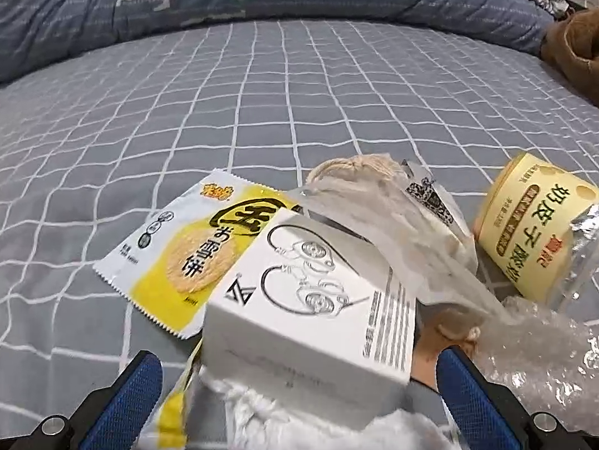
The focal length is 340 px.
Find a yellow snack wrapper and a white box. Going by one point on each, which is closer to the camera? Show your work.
Yellow snack wrapper: at (168, 265), depth ≈ 16.5 cm
White box: at (311, 321), depth ≈ 10.8 cm
Comparison: 10.8 < 16.5
Closer: white box
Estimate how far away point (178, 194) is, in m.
0.216
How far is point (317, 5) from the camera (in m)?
0.579
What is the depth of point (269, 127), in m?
0.281
